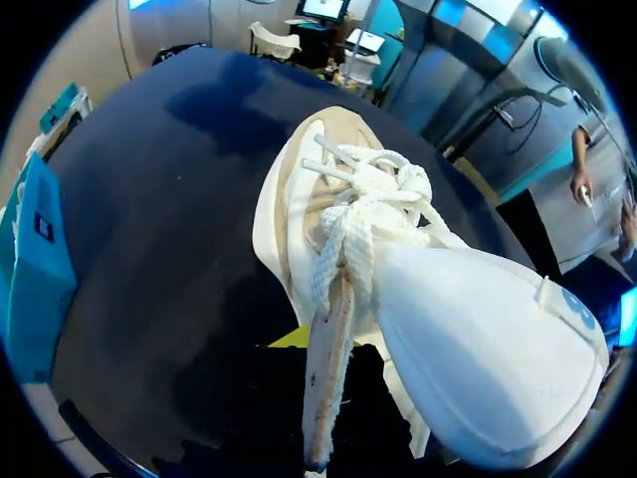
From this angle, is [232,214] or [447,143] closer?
[232,214]

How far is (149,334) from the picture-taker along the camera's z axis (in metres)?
0.173

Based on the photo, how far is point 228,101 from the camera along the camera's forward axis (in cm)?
31.9

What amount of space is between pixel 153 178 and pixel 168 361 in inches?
10.09

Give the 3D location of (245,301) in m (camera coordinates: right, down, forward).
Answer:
(-0.076, 0.061, 0.212)

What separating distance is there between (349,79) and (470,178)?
144.5 cm

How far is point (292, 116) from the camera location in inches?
12.74

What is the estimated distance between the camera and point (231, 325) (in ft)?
0.655

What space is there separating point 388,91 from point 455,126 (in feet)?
0.950

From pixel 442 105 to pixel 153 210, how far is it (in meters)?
0.773

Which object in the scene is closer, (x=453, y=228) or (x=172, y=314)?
(x=172, y=314)

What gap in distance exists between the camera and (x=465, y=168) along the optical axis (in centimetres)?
162.0

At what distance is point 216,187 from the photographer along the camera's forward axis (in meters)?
0.251

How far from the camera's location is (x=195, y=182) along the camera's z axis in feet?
0.814

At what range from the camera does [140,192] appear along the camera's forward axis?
0.227 m

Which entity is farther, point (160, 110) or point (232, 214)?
point (160, 110)

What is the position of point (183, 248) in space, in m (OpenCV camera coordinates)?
(-0.159, 0.005, 0.217)

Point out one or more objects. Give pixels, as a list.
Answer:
- laces [373, 194]
- raised tongue [479, 340]
